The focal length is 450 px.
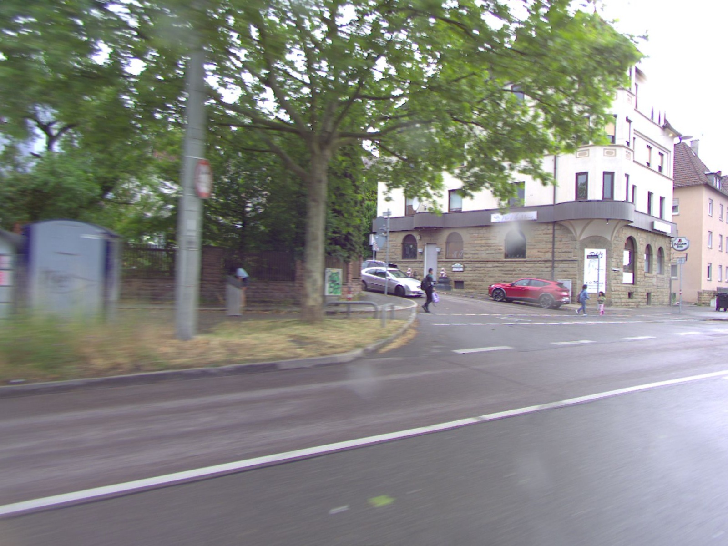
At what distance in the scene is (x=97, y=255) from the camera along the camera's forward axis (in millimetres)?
7257

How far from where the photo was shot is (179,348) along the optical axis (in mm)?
6527

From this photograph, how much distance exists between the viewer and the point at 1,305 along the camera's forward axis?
6.77 meters

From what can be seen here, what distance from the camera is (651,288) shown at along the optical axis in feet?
102

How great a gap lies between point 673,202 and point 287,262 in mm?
39023

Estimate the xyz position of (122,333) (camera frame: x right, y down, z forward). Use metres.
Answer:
(-3.32, 0.80, 6.24)

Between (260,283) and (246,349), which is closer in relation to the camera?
(246,349)

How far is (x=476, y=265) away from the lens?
101 feet

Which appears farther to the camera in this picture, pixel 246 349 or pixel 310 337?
pixel 310 337

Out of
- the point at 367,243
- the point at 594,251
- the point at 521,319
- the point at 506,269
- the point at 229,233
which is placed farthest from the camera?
the point at 367,243

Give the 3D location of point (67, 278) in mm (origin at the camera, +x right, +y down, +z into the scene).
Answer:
(-4620, 77, 7092)

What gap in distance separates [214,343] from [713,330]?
14.9 meters

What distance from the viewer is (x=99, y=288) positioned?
7.20m

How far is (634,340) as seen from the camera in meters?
11.0

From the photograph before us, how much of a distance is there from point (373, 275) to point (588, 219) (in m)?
13.2

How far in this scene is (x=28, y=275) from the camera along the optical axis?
269 inches

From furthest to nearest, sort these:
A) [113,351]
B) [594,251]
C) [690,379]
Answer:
[594,251]
[690,379]
[113,351]

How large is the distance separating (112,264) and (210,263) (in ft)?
23.8

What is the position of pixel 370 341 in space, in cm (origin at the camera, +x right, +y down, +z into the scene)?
(11, 123, 832)

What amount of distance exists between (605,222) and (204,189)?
25.5 meters

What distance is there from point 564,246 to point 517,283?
5.09m

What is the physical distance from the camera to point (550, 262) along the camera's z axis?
27.8 m

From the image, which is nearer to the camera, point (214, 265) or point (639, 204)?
point (214, 265)
